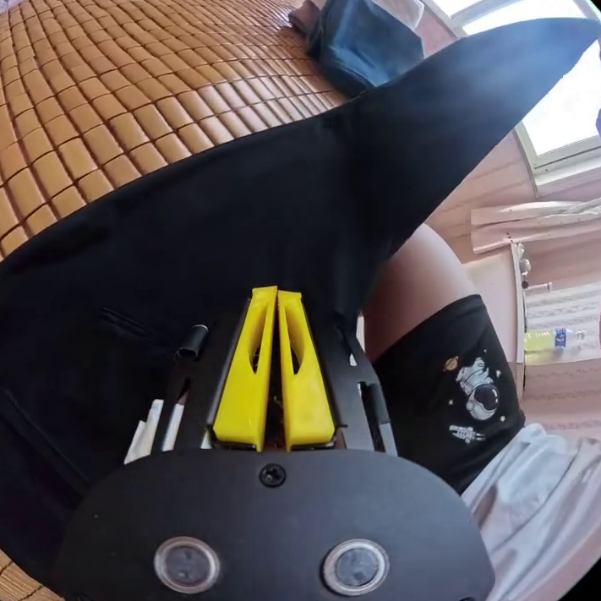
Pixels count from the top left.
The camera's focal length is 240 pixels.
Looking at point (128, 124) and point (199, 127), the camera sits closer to point (128, 124).
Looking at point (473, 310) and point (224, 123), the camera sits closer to point (224, 123).
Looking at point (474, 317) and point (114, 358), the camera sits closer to point (114, 358).
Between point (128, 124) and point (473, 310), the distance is 413 mm.
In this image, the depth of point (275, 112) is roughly 235 mm.
